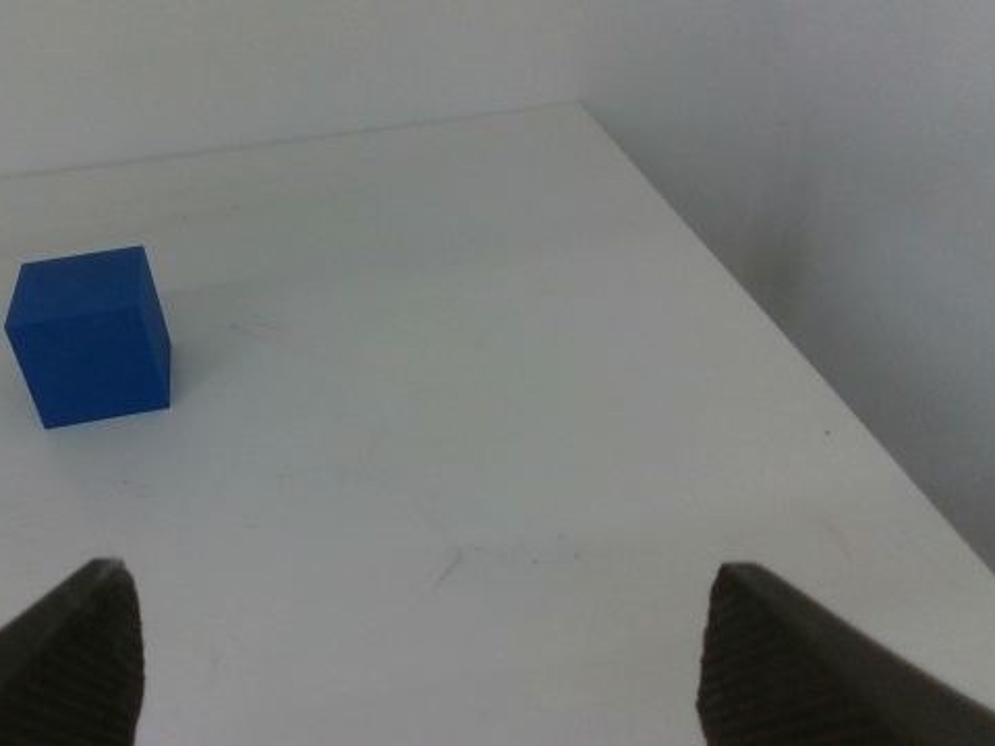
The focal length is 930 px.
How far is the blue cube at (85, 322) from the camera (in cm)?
39.1
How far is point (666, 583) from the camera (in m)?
0.292
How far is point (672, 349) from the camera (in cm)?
39.2
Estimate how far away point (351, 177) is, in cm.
56.9
